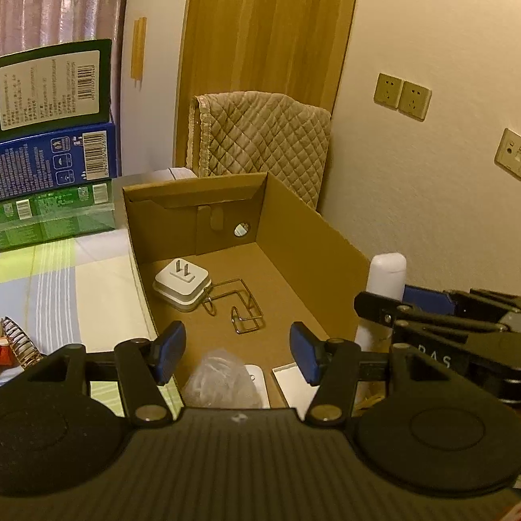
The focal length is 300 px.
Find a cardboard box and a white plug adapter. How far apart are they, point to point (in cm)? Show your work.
Cardboard box: pixel (302, 272), depth ≈ 39.7 cm
White plug adapter: pixel (182, 283), depth ≈ 37.2 cm
Offset in the image plane ≈ 15.7 cm
Depth offset = 39.7 − 37.2 = 2.5 cm
Total distance = √(offset in the image plane² + depth offset²) = √(15.7² + 2.5²) = 15.9 cm
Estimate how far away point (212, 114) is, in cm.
59.8
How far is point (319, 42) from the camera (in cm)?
65.5
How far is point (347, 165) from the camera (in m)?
0.86
